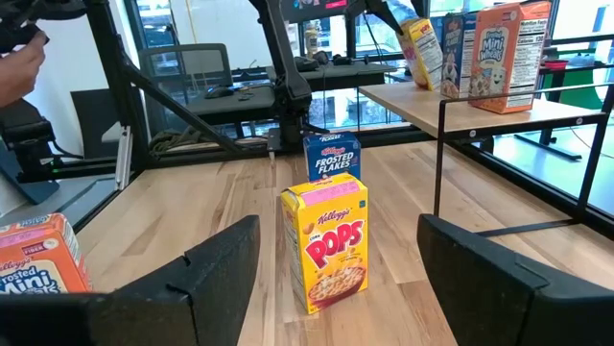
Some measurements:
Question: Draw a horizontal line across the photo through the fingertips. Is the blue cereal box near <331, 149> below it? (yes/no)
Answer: No.

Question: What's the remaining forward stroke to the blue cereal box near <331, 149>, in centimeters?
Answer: 31.3 cm forward.

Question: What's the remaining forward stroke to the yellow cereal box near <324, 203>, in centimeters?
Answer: 14.9 cm forward.

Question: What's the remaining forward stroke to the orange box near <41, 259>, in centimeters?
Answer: 11.8 cm forward.

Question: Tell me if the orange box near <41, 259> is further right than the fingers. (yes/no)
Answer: No

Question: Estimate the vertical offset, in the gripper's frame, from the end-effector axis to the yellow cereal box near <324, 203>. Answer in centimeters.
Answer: 6.4 cm down.

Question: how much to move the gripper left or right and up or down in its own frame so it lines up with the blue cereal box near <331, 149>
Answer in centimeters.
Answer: 1.4 cm right, 6.2 cm down.

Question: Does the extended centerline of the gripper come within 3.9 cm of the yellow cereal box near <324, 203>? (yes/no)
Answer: No

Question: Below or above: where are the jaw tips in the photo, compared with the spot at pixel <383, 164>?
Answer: Below.

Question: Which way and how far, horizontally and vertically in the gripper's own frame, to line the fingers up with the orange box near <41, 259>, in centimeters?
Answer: 23.6 cm left, 10.0 cm down.

